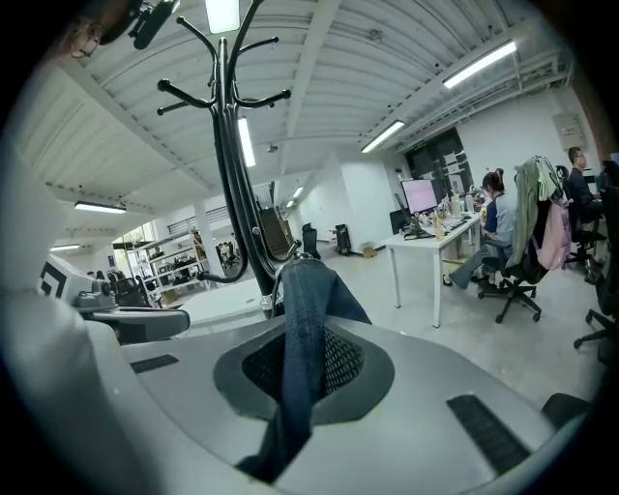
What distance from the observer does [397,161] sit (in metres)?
3.55

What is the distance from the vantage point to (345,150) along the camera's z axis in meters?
3.26

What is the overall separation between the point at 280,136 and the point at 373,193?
2.53 metres

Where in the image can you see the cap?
[309, 291]

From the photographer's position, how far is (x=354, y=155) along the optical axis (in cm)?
330.7

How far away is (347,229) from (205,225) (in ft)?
12.63

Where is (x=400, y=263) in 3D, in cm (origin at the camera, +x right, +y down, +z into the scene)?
(165.9, 33.5, 239.2)

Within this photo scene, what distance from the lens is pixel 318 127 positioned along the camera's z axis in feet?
7.63

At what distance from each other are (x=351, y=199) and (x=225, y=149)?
3.44 meters

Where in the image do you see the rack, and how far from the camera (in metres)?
(239, 194), 0.213 metres

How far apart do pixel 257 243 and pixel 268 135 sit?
287.2 cm

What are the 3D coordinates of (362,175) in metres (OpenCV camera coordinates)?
(1.322, -1.758, 3.354)

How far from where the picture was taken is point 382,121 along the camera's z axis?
234.3 centimetres

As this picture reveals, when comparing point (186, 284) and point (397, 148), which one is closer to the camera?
point (186, 284)

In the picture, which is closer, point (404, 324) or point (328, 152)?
point (404, 324)

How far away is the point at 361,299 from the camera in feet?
5.94

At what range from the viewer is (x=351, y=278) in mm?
2511

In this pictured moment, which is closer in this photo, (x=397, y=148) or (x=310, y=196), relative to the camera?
(x=397, y=148)

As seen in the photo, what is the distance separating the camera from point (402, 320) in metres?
1.19
